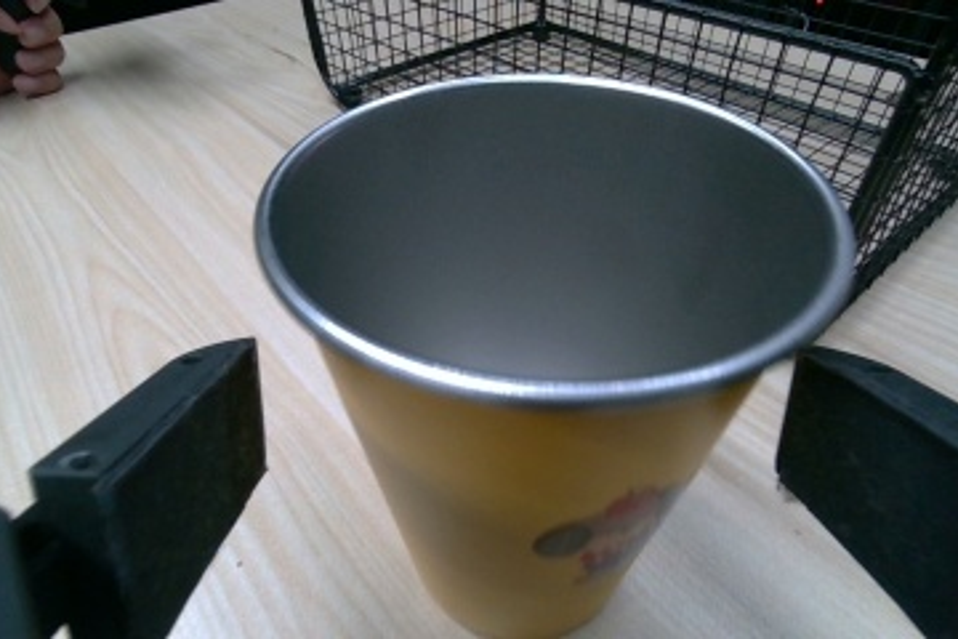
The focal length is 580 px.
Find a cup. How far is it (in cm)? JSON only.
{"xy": [554, 248], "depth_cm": 14.0}
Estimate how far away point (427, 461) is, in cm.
8.0
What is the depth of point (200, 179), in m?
0.313
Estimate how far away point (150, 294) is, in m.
0.245
